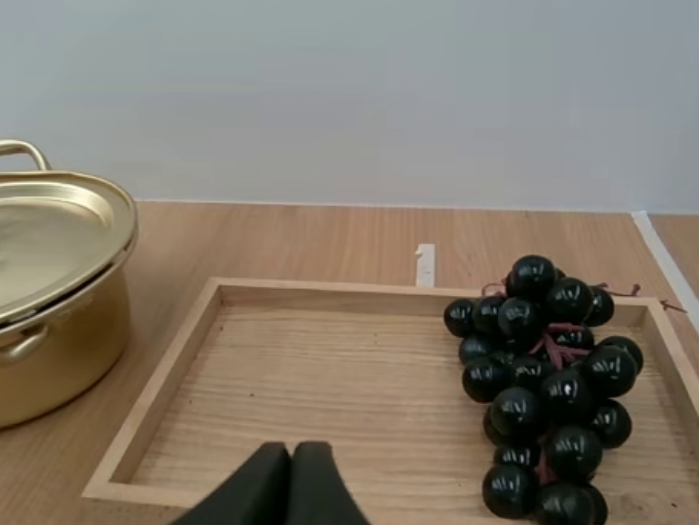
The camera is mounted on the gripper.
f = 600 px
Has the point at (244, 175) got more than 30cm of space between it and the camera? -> Yes
